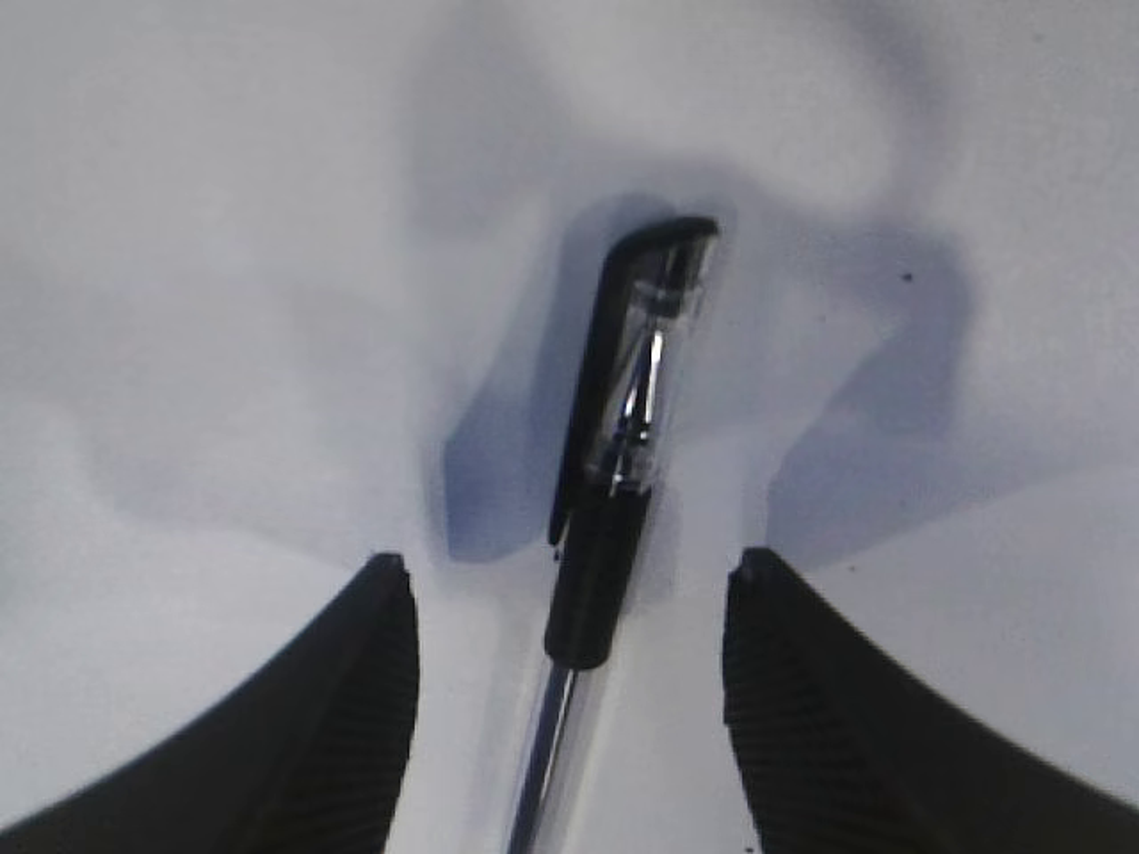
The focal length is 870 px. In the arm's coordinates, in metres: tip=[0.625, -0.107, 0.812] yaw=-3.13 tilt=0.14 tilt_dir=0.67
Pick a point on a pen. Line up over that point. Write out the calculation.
Pen: at (654, 271)
Where the gripper would land: (568, 549)
Offset right in the image ≈ 0.009 m
Offset up in the image ≈ 0.042 m
Image right, in the arm's axes = (cos(yaw), sin(yaw)) = (cos(-3.13), sin(-3.13)) = (-1.000, -0.012)
Image up, in the arm's axes = (-sin(yaw), cos(yaw)) = (0.012, -1.000)
Move = offset right · image right + offset up · image up = 0.009 · (-1.000, -0.012) + 0.042 · (0.012, -1.000) = (-0.008, -0.042) m
New position = tip + move = (0.625, -0.107) + (-0.008, -0.042) = (0.617, -0.149) m
Distance to move = √((-0.008)² + (-0.042)²) = 0.043 m
Already lined up (within 0.02 m)? 0.043 ≥ 0.02, so no
